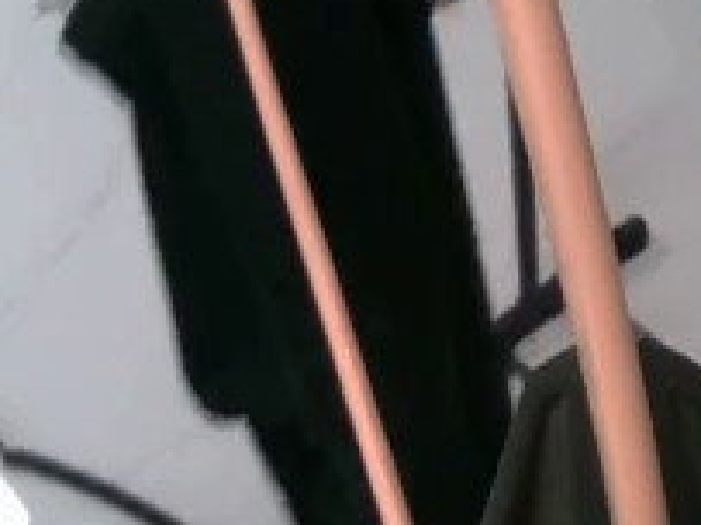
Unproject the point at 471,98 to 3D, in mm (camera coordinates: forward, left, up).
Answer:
(1635, -178, 233)

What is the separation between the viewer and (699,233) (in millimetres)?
1455

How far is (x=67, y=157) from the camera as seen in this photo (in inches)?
67.26

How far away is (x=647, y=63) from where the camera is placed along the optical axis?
1.637 m

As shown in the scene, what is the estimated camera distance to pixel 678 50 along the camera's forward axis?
5.374ft

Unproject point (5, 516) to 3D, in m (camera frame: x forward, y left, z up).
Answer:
(1.371, 0.405, -0.304)

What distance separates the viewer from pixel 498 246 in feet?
4.857

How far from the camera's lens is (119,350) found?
4.893ft

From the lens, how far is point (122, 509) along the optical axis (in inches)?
53.04

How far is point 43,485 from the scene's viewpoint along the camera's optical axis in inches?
54.52

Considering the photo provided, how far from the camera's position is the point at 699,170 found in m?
1.511
